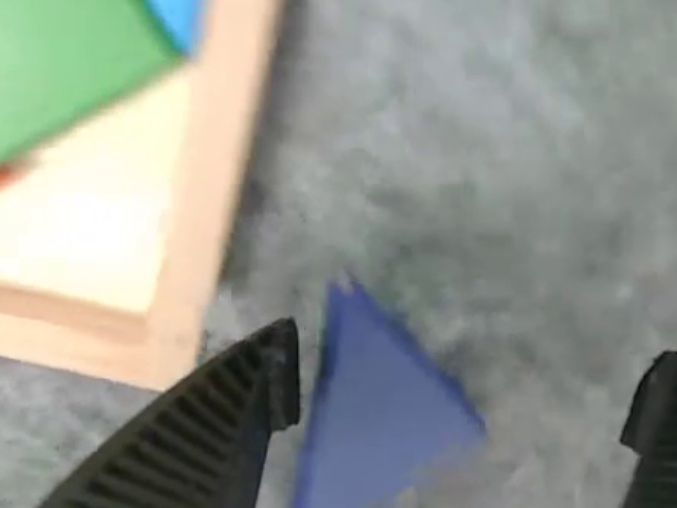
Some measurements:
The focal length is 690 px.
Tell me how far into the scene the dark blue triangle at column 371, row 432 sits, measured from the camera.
146mm
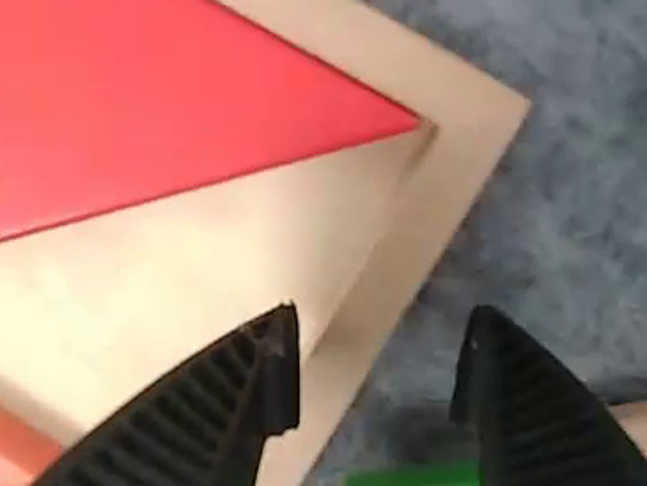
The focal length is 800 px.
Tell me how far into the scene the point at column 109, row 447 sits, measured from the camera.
96mm
